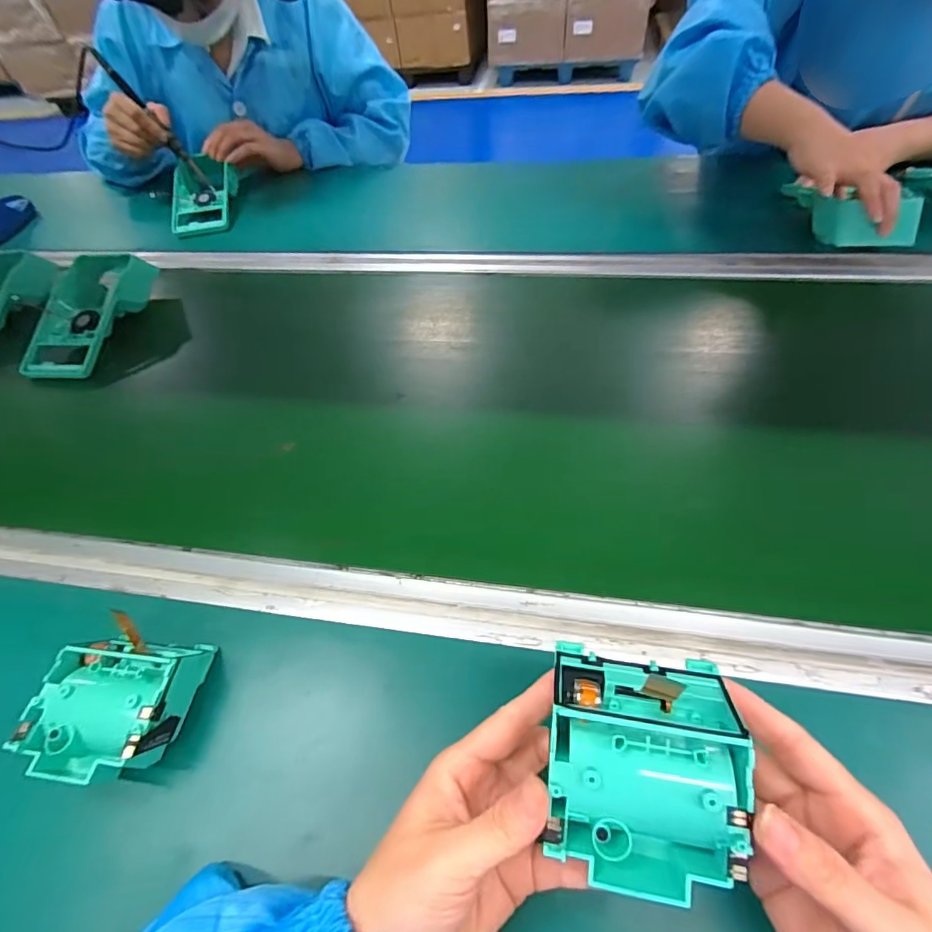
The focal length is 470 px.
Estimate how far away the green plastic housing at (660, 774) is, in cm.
19.6
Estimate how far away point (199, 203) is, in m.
0.703
